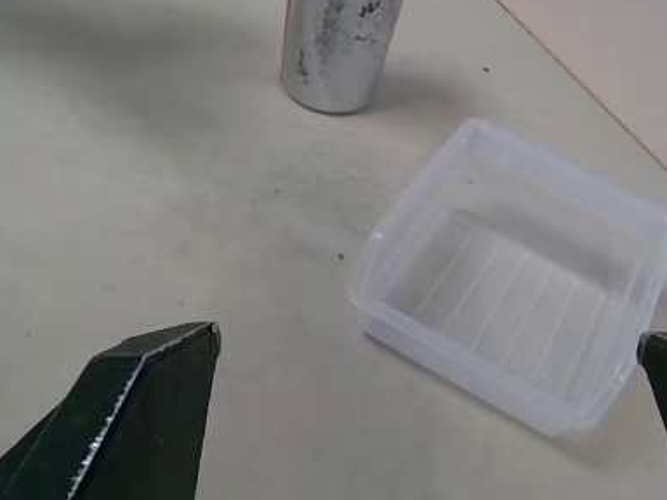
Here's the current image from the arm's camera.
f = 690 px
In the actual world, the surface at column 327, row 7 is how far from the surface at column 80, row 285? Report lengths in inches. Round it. 6 inches.
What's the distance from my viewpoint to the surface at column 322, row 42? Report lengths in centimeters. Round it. 32 centimeters.
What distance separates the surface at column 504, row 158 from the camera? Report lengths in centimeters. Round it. 30 centimeters.
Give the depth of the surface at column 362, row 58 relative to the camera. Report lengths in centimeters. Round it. 32 centimeters.
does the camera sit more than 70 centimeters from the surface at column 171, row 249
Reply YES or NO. NO.
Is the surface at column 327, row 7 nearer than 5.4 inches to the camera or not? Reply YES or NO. NO.
